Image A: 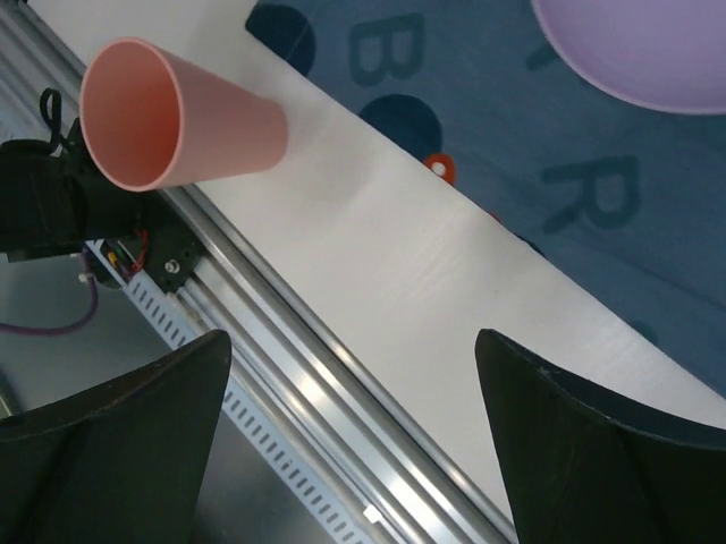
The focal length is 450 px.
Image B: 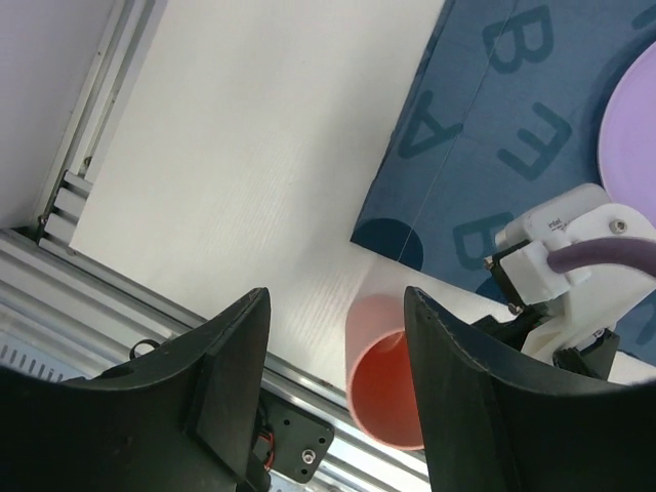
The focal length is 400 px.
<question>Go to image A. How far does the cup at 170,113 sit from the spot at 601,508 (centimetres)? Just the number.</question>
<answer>34.2</answer>
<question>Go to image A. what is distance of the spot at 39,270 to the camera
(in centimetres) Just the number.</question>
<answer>53.9</answer>
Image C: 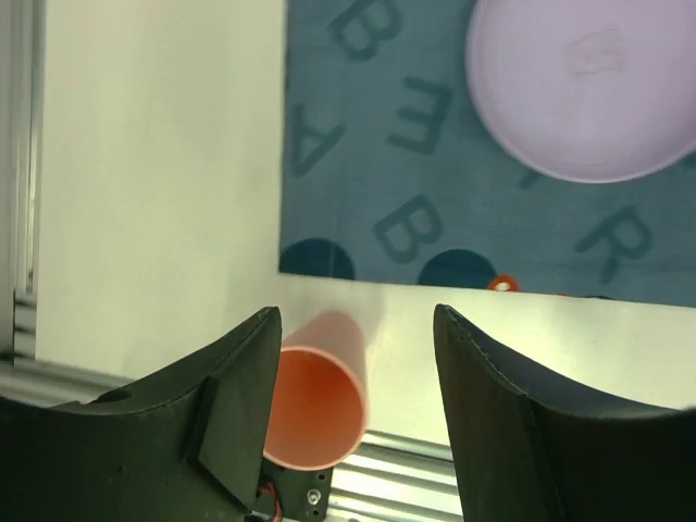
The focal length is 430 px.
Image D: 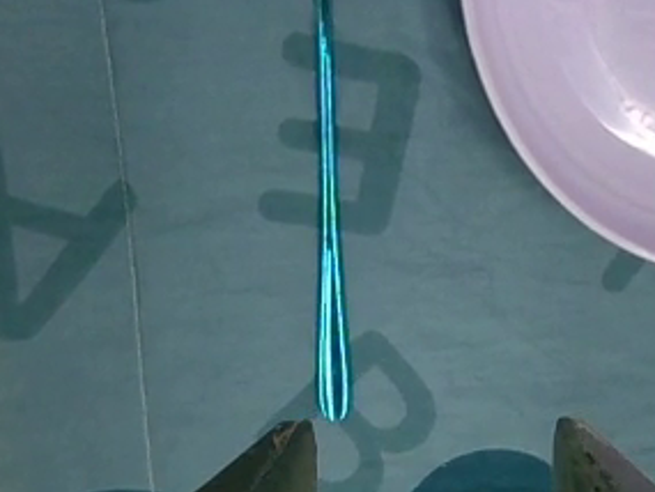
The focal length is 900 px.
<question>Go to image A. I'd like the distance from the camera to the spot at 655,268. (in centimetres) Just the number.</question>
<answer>27.6</answer>
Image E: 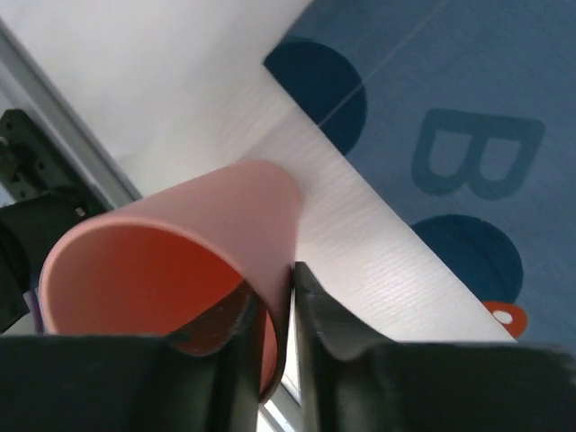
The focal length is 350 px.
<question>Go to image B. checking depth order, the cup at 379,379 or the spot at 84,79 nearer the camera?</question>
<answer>cup at 379,379</answer>
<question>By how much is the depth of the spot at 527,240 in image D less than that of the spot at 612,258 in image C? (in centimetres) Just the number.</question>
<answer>6.2</answer>
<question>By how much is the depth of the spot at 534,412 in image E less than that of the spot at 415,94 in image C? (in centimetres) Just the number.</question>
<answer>32.5</answer>
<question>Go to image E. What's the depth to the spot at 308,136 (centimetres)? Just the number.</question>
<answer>21.0</answer>
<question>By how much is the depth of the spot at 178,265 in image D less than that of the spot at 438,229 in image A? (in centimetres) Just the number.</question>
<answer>4.5</answer>
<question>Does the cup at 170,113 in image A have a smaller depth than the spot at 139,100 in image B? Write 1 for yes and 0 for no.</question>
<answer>1</answer>
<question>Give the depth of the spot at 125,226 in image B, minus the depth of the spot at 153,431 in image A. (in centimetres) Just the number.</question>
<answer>30.1</answer>
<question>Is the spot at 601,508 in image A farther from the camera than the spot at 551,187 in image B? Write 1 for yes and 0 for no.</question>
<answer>0</answer>
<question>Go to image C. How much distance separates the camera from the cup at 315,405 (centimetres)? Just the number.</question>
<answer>33.5</answer>
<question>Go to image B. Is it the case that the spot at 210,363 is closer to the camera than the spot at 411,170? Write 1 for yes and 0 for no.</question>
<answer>1</answer>
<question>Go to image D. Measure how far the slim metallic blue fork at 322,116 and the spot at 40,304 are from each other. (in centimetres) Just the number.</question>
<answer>10.3</answer>
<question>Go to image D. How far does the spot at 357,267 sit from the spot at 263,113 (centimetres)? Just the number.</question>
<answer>5.6</answer>
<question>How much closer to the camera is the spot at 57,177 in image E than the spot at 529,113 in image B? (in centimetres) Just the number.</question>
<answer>6.8</answer>
